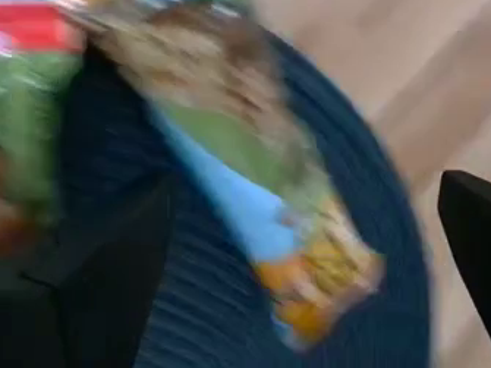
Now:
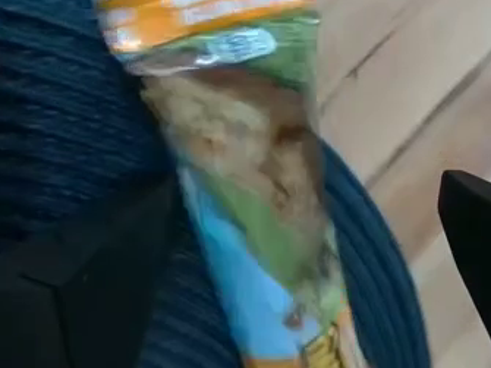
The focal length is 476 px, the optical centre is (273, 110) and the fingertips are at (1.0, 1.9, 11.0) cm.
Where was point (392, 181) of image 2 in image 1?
[397, 124]
